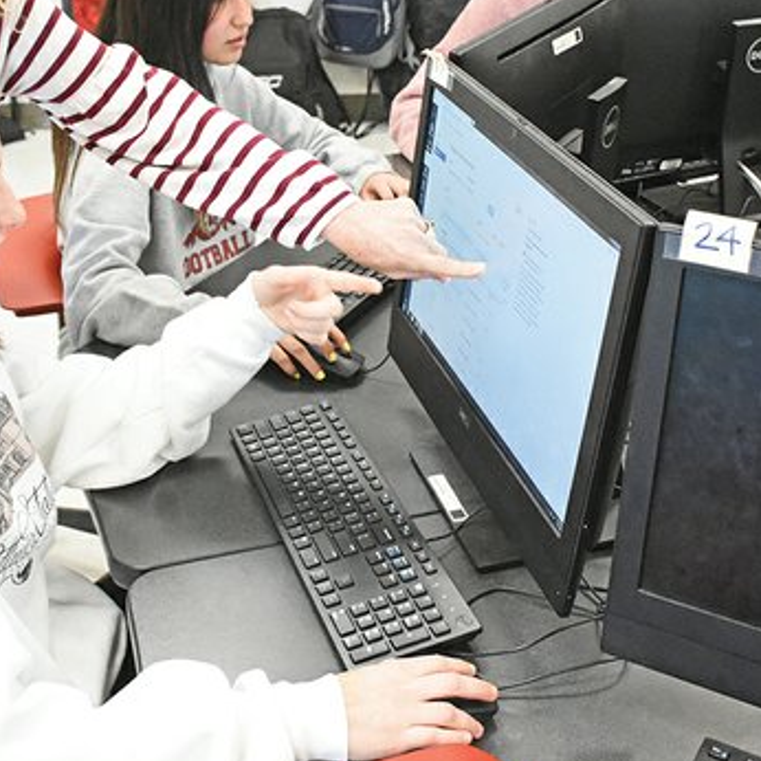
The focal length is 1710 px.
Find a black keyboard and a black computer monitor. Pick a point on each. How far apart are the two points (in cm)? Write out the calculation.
Black keyboard: pixel (350, 539), depth ~ 165.2 cm
Black computer monitor: pixel (522, 335), depth ~ 156.2 cm
Gap across the image ~ 25.4 cm
Depth gap = 165.2 - 156.2 = 9.0 cm
Straight-line distance = sqrt(gap across the image**2 + depth gap**2) = sqrt(25.4**2 + 9.0**2) = 26.9 cm
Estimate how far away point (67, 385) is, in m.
1.819
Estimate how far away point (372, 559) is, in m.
1.626
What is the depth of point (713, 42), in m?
2.229
